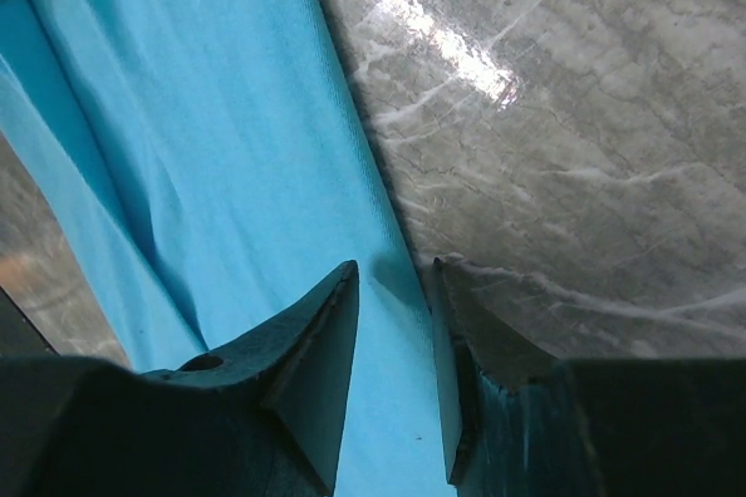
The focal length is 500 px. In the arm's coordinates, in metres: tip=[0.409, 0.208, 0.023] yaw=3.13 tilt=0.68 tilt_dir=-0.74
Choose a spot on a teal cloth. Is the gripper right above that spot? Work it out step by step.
Teal cloth: pixel (180, 117)
Going straight down, the gripper lands at: (401, 266)
Error right in the picture ≈ -0.095 m
Error up in the picture ≈ 0.035 m
Picture right, in the arm's axes = (cos(yaw), sin(yaw)) = (cos(3.13), sin(3.13)) = (-1.000, 0.012)
Picture up, in the arm's axes = (-sin(yaw), cos(yaw)) = (-0.012, -1.000)
Move = error right × picture right + error up × picture up = -0.095 × (-1.000, 0.012) + 0.035 × (-0.012, -1.000) = (0.095, -0.036) m
New position = tip + move = (0.409, 0.208) + (0.095, -0.036) = (0.504, 0.172) m
Length of the move = √(0.095² + (-0.036)²) = 0.102 m
Lined up (within 0.02 m)? 0.102 ≥ 0.02, so no
